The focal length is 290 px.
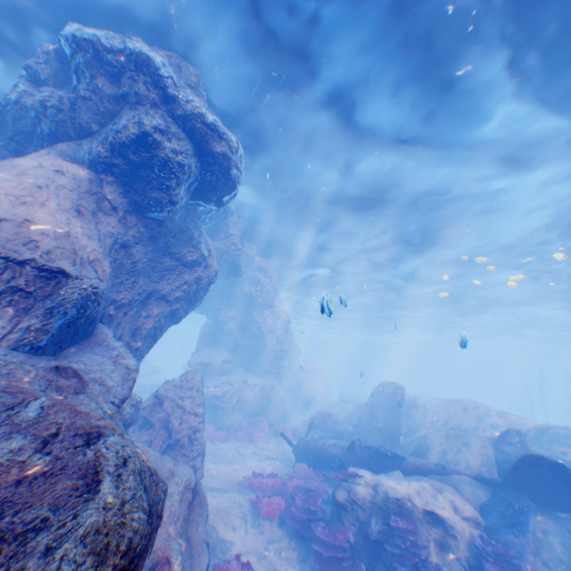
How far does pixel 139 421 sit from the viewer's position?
34.3 ft

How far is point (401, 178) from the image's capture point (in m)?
13.2

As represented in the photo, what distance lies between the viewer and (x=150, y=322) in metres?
9.16

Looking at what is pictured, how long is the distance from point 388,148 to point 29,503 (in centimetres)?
1340

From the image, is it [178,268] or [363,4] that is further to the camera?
[178,268]

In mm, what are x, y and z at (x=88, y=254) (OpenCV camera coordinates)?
(-4032, -631, 5852)

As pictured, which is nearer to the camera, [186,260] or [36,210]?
[36,210]

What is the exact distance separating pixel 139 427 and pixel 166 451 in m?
1.39

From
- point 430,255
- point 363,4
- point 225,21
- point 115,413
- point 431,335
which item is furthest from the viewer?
point 431,335

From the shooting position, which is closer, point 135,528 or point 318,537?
point 135,528

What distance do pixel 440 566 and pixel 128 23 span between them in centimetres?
1688

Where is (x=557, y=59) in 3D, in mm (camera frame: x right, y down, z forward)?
(7717, -6424, 8109)

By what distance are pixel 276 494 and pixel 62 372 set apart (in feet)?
29.7

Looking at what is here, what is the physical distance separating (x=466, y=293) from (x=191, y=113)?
28.6 meters

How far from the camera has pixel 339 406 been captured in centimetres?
2420

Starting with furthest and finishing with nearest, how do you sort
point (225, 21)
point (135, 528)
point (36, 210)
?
point (225, 21) → point (36, 210) → point (135, 528)

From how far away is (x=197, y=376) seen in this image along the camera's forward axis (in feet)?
38.7

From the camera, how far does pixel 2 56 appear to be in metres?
9.43

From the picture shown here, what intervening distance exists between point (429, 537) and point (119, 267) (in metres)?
11.1

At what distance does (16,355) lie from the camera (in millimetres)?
3994

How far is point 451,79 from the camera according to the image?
8891 millimetres

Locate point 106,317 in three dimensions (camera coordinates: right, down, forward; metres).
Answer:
(-4.59, 0.81, 7.33)

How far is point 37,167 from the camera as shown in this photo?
6.46 meters
